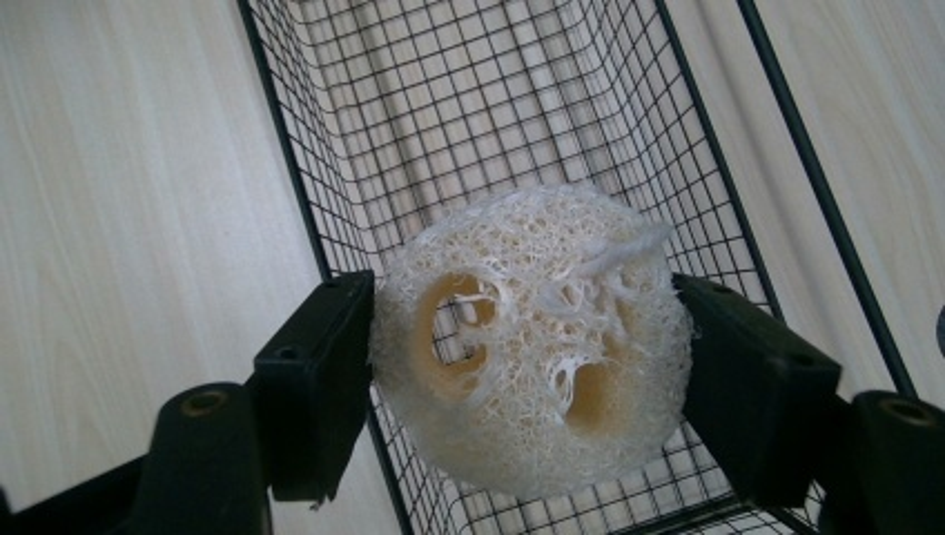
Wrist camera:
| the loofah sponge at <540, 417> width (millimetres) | 58 |
